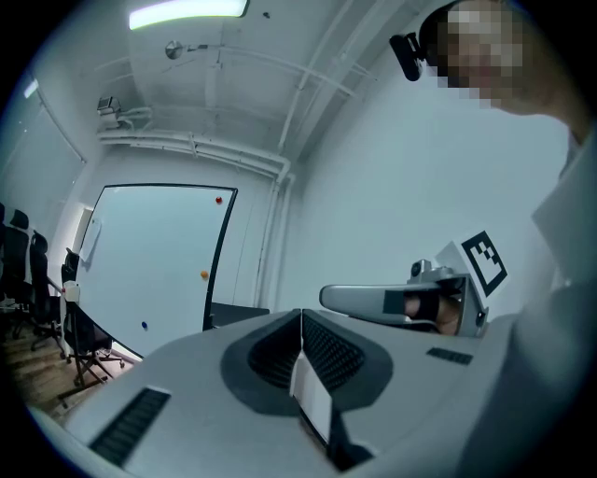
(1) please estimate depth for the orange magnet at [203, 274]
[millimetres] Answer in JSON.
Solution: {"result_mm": 495}
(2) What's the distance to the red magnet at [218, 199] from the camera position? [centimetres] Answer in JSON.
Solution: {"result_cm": 59}
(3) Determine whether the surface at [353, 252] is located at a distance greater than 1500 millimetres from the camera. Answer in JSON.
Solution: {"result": false}
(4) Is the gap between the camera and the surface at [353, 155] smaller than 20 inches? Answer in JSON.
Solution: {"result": false}
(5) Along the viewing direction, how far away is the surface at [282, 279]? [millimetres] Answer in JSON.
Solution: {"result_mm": 1689}
